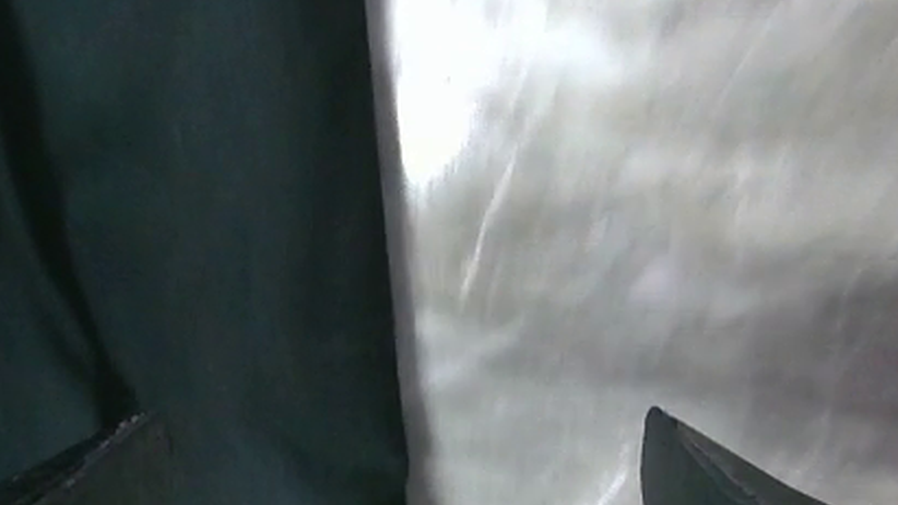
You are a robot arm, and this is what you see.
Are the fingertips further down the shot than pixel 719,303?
Yes.
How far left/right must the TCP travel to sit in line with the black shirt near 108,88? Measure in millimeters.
66 mm to the left.
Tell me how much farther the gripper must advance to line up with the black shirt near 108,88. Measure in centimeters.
7.7 cm.
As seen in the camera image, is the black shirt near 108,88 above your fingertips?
Yes.
